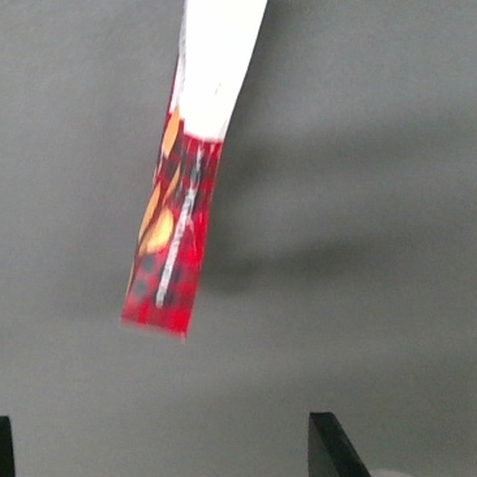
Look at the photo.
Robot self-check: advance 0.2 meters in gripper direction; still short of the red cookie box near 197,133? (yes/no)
No
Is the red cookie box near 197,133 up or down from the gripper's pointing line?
Up
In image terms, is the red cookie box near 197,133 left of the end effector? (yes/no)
No
